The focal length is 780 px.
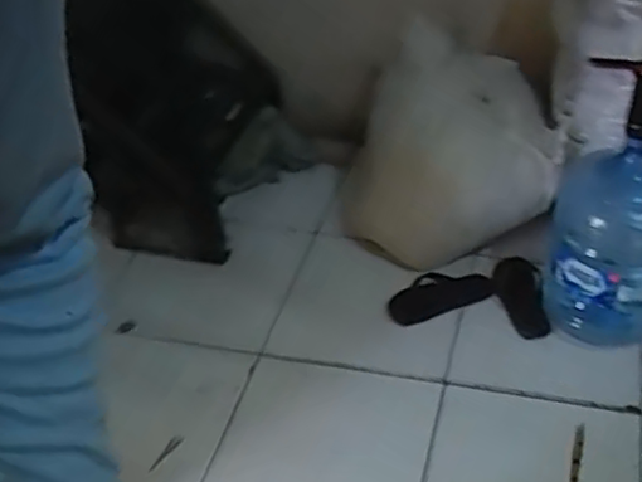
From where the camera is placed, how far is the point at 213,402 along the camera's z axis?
1558 mm

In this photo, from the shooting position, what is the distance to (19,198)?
0.367 meters

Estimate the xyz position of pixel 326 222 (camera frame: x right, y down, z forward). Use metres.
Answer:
(0.016, -0.042, 1.813)

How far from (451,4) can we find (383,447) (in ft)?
3.136

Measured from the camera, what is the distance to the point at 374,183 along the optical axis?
177.9 cm

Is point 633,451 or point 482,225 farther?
point 482,225

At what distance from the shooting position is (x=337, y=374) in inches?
61.36

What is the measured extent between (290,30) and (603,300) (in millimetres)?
993

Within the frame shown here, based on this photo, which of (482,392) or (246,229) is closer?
(482,392)

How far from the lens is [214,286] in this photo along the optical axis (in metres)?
1.749

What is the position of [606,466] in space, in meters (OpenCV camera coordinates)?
(0.520, 0.413, 1.346)

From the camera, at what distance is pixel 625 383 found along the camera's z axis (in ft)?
4.739

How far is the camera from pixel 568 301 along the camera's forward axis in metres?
1.491

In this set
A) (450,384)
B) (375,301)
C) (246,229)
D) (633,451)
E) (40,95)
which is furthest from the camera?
(246,229)

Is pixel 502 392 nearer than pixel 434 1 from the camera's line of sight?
Yes

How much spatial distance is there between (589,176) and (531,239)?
0.245 meters

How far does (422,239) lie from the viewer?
1.660m

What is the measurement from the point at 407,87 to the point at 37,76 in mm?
1500

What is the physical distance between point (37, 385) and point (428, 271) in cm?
132.1

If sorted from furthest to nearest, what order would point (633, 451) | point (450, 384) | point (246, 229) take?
point (246, 229) > point (450, 384) > point (633, 451)

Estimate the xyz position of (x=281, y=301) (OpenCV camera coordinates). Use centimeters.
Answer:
(-8.4, 13.3, 172.5)

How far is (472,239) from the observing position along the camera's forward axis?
5.224ft

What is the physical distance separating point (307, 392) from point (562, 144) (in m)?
0.723
